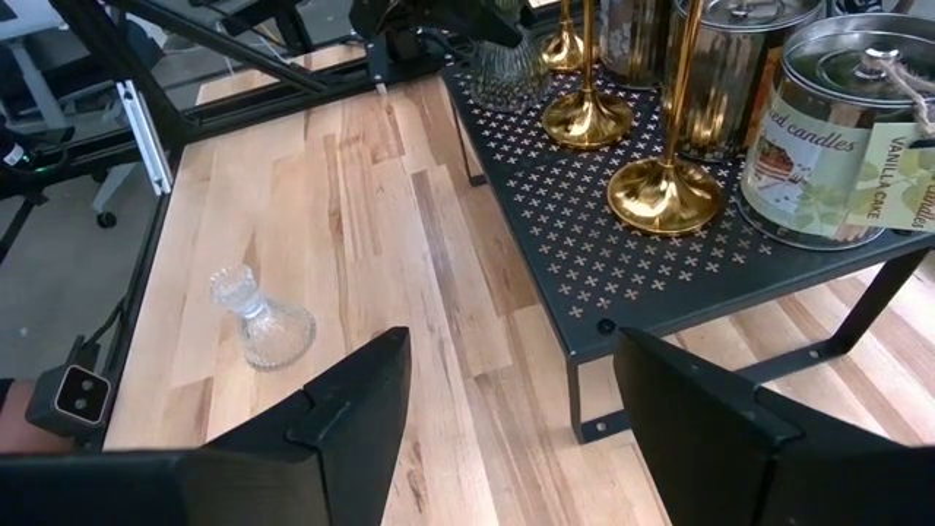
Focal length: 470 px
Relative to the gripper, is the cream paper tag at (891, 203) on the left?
no
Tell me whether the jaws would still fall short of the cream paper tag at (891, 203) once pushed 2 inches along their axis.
yes
